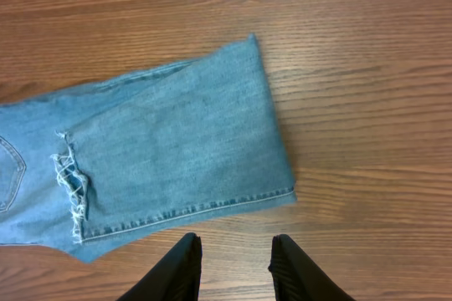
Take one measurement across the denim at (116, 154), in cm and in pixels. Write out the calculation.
Real span ≈ 21.5 cm
Edges: (97, 82), (139, 237)
Apparent span = sqrt((139 - 97)^2 + (237 - 82)^2) = 161 px
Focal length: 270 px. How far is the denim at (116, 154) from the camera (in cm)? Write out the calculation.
Depth = focal length * real span / apparent span = 270 * 21.5 / 161 = 36.1 cm
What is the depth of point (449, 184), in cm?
32.1
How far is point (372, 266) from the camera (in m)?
0.35
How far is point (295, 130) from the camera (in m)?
0.34
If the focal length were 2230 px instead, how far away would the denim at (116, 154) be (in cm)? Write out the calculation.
Depth = focal length * real span / apparent span = 2230 * 21.5 / 161 = 297.8 cm
